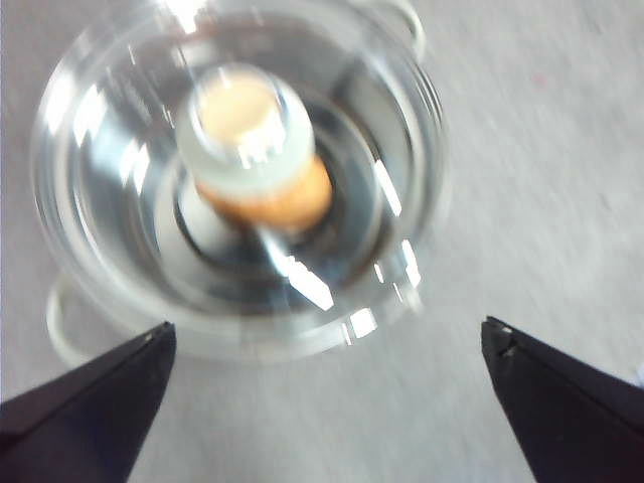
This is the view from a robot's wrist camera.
Q: Please report the distance between the lens and the point at (469,454). Give it in m.
A: Around 0.389 m.
Q: Which is nearer to the camera, would you say: the point at (467,38) or the point at (194,217)?
A: The point at (194,217), by the look of it.
Q: In this picture, how far from the camera is the point at (92,311)? Give it in m.
A: Its depth is about 0.390 m.
Q: What's the z-distance of the point at (35,296) from the camera? Give it in m.
A: Looks like 0.389 m.
Q: camera to the point at (388,395) distance pls
Give it in m.
A: It's roughly 0.393 m from the lens.
Q: I want to know how far the point at (467,38) is from the point at (194,217). Give it in m.
A: Just about 0.317 m.
Q: Report the depth value at the point at (235,108). Give it in m.
A: Maybe 0.220 m.
Q: Can you estimate how far the point at (35,296) is from the point at (388,395)? Give it in m.
A: Around 0.312 m, point to point.
